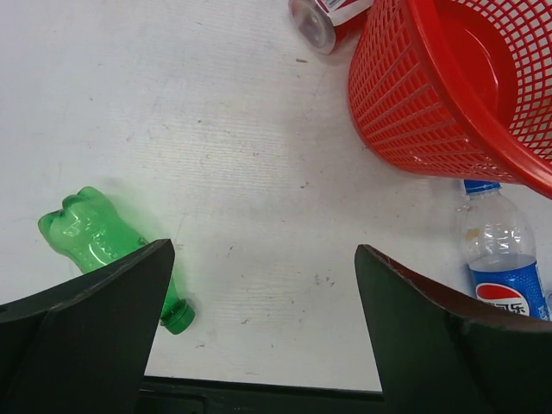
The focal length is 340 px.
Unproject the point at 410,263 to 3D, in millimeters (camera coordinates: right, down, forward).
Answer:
(149, 57, 369)

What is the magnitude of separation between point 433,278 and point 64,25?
46.5 cm

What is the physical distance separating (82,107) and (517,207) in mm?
457

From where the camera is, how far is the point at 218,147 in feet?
1.147

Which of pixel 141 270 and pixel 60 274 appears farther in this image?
pixel 60 274

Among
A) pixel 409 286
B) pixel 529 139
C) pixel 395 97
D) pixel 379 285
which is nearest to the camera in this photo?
pixel 409 286

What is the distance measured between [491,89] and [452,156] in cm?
19.9

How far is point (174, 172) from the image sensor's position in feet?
1.139

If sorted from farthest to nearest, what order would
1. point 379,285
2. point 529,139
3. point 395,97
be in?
1. point 529,139
2. point 395,97
3. point 379,285

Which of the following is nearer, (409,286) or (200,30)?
(409,286)

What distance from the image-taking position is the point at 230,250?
1.161 feet

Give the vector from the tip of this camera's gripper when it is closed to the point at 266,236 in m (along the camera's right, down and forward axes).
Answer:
(-0.003, 0.010, 0.207)

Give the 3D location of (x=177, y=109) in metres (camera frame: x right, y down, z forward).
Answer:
(-0.099, -0.103, 0.345)

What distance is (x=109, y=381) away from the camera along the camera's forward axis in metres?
0.095

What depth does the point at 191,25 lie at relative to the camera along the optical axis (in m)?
0.343

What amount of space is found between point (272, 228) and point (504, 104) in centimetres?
27.4

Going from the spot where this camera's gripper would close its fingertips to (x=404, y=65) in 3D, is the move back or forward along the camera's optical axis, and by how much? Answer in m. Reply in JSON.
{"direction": "forward", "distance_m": 0.036}

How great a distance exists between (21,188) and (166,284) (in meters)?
0.290

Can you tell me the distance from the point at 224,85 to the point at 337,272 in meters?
0.229

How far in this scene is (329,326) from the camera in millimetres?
364

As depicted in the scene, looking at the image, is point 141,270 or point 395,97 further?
point 395,97

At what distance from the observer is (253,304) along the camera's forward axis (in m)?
0.358

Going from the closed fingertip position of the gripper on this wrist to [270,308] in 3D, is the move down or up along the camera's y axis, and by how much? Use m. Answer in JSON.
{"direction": "down", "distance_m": 0.086}

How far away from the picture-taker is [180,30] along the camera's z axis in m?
0.342

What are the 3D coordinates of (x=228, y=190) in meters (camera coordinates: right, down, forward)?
(-0.048, -0.021, 0.352)

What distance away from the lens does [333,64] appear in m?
0.355

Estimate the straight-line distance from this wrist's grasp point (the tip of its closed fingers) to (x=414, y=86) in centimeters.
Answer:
12.5
